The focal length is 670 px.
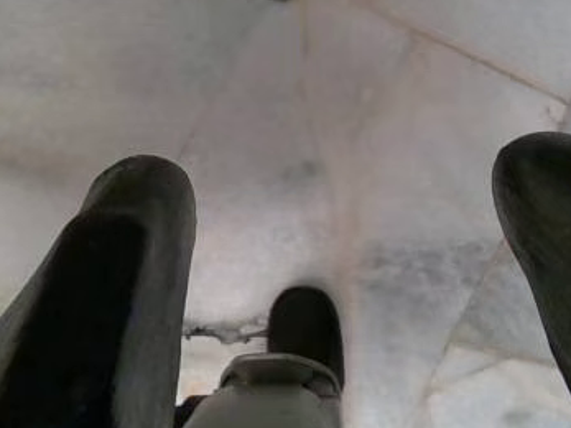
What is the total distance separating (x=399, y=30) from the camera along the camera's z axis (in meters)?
0.639

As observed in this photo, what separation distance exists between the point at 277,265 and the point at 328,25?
240 millimetres

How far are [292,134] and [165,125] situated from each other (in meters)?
0.126

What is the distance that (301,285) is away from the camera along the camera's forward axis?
64.6 cm

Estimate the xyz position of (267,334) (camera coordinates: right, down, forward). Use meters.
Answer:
(-0.017, 0.114, 0.648)

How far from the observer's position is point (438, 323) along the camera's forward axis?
63.4cm

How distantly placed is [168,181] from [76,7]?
24.93 inches

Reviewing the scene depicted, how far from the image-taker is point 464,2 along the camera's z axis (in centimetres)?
63.6

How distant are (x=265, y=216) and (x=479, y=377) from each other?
248 millimetres

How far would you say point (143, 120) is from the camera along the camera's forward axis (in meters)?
0.655

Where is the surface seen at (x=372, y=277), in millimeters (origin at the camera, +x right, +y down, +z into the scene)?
(82, 59, 639)

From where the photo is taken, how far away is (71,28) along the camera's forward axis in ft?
2.162

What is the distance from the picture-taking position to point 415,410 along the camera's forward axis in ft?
2.095

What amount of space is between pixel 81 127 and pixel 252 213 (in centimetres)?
19.3

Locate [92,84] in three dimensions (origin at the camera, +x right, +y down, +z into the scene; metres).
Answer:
(-0.194, -0.130, 0.658)

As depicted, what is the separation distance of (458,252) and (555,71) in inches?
7.79

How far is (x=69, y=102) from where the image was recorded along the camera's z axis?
2.162 ft

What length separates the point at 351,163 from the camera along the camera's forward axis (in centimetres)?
64.1
